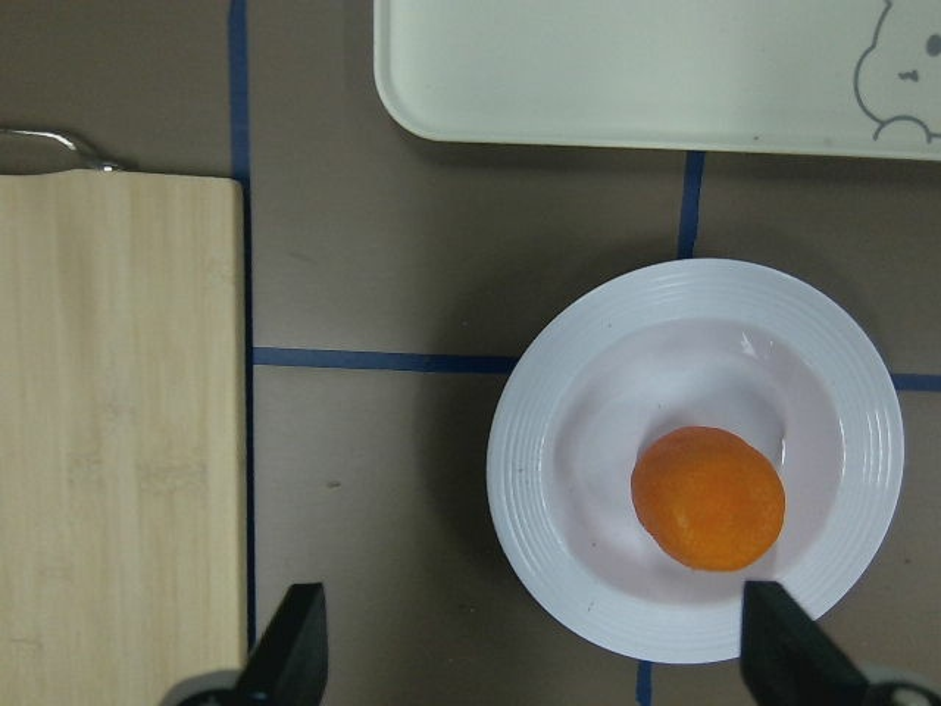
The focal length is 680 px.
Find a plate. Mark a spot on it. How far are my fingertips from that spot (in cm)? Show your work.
Where the fingertips would meet: at (527, 600), depth ~ 16.0 cm
Plate: at (727, 344), depth ~ 36.5 cm
Forward = object depth - fingertip depth = 36.5 - 16.0 = 20.5 cm
Right of the fingertips ~ 12.3 cm
Down from the fingertips ~ -6.3 cm
Straight-line distance = sqrt(forward**2 + right**2 + down**2) = sqrt(20.5**2 + 12.3**2 + (-6.3)**2) = 24.7 cm
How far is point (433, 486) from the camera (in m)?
0.393
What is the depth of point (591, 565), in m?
0.379
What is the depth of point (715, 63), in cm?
35.6
